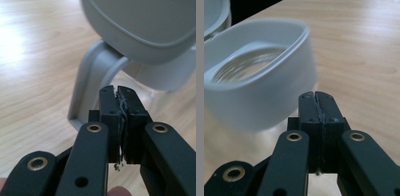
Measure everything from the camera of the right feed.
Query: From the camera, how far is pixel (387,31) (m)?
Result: Seen from the camera, pixel (387,31) lies at a depth of 0.302 metres.
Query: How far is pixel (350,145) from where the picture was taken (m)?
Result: The photo places pixel (350,145) at a depth of 0.068 metres.
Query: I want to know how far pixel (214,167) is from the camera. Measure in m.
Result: Measured from the camera, pixel (214,167) is 0.175 metres away.
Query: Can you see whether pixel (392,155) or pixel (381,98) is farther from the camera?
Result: As for pixel (392,155) and pixel (381,98), the farther away is pixel (381,98).
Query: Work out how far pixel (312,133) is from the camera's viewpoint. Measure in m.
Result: Relative to the camera, pixel (312,133) sits at a depth of 0.080 metres.
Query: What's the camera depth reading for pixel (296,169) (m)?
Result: Relative to the camera, pixel (296,169) sits at a depth of 0.055 metres.
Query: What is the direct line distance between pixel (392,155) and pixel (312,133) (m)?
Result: The straight-line distance between pixel (392,155) and pixel (312,133) is 0.104 metres.
